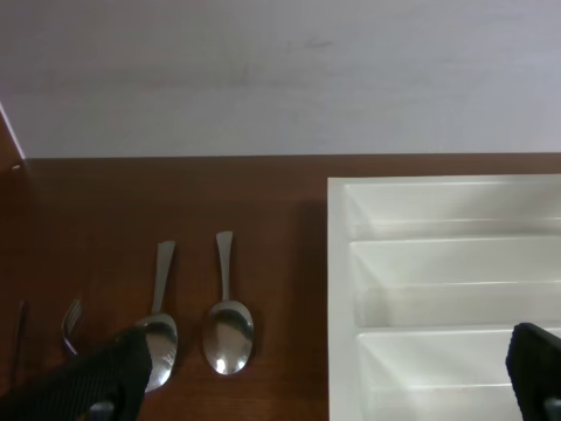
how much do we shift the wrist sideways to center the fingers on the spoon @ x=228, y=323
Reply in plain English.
That's 8.3 cm to the left.
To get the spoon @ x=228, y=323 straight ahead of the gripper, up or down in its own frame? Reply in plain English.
It's down.
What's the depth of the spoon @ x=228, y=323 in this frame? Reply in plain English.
It's 30.2 cm away.
